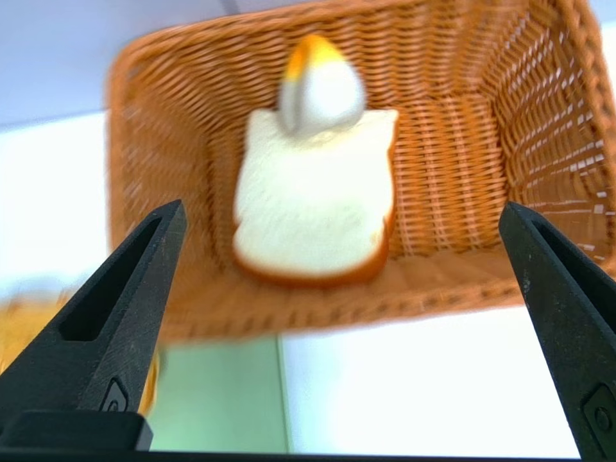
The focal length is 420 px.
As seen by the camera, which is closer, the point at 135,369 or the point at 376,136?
the point at 135,369

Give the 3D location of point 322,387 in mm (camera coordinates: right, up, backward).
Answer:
(11, -116, -307)

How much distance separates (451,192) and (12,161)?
14.95 inches

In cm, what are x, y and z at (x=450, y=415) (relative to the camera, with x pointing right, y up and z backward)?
(10.1, -13.1, -29.3)

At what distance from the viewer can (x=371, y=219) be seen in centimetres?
25.2

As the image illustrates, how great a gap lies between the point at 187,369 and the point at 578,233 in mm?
282

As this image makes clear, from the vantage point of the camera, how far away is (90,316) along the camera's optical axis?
82mm

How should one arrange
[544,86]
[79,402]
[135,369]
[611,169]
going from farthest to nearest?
[544,86] → [611,169] → [135,369] → [79,402]

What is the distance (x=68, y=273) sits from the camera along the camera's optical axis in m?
0.347

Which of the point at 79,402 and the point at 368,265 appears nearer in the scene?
the point at 79,402

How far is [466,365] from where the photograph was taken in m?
0.298

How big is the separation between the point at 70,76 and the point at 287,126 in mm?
171

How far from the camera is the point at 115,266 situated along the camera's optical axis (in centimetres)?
9.1

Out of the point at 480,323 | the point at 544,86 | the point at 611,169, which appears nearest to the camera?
the point at 611,169

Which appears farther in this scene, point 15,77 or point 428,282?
point 15,77

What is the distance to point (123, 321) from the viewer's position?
78mm

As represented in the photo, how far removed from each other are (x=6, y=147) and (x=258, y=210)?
0.904 ft

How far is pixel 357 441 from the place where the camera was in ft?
0.976

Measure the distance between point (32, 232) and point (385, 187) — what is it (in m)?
0.304

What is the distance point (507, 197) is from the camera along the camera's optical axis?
0.300 meters

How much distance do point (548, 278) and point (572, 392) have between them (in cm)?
2.4

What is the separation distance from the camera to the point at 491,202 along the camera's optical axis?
29.9 centimetres

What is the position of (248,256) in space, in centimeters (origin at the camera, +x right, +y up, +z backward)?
(-3.5, -1.6, -24.9)
